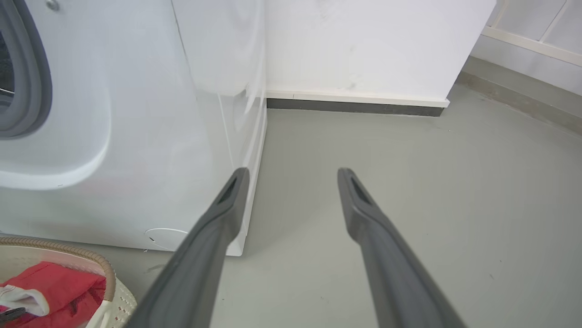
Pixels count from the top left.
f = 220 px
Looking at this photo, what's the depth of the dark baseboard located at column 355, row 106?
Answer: 0.854 metres.
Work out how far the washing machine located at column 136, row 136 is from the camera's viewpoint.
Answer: 0.227 metres.
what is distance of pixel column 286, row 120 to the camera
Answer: 0.842 metres.
